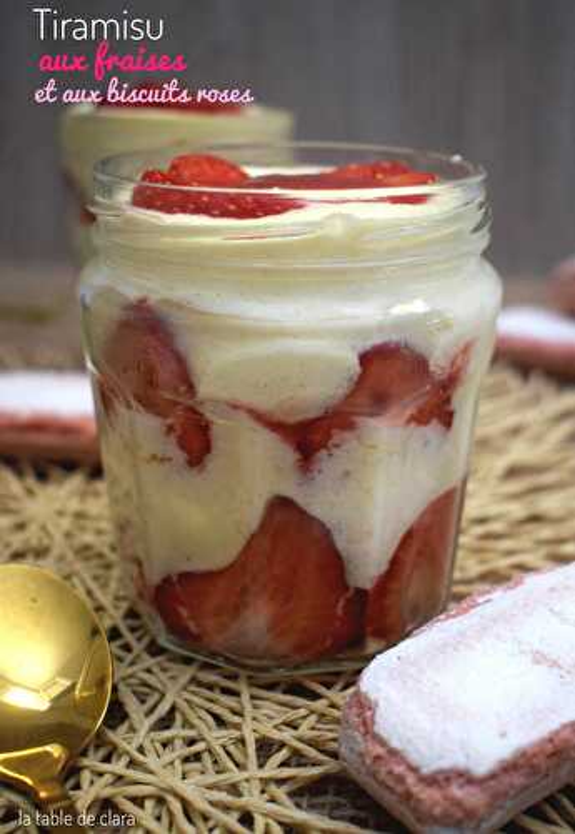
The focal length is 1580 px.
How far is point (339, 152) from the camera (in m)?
0.318
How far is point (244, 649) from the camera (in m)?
0.281
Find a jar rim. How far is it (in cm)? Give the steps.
Position in the image: (287, 157)
Edge pixels: (97, 164), (484, 170)
Size in the image = sqrt((484 - 97)^2 + (170 - 164)^2) = 387 px
True size ≈ 7.4 cm
Distance from the camera = focal length * true size / size in the image = 1580 * 7.4 / 387 = 30.2 cm
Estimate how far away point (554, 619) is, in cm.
25.8
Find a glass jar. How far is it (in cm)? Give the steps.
Position in the image: (292, 399)
Edge pixels: (267, 659), (312, 144)
Size in the image = sqrt((312 - 267)^2 + (659 - 144)^2) = 517 px
True size ≈ 8.8 cm
Distance from the camera = focal length * true size / size in the image = 1580 * 8.8 / 517 = 26.9 cm
